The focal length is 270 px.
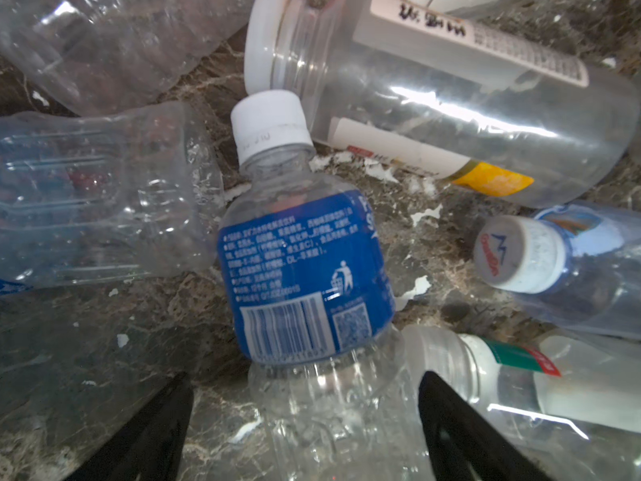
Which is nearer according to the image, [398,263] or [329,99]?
[329,99]

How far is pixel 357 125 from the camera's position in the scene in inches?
4.21

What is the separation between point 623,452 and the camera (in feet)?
0.57

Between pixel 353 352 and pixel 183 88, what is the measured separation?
0.479 ft

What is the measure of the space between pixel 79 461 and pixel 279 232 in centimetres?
16.0

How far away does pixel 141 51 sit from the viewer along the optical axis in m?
0.10

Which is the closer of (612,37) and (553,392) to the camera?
(553,392)

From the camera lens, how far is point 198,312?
0.14 m

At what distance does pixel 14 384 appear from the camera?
12.6cm

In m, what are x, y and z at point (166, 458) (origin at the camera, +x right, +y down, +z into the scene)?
(-0.046, 0.061, 0.079)

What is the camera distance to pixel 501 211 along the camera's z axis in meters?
0.16

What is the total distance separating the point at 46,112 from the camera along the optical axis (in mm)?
128

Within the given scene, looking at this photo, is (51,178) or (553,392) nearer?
(51,178)

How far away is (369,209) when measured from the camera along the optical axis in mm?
99

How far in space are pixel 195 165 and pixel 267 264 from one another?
1.67 inches

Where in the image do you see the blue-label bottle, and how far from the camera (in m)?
[300, 271], 0.082 m

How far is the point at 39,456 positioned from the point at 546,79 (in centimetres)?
27.0

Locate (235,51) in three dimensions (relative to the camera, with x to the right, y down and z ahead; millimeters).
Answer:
(-46, -96, 141)
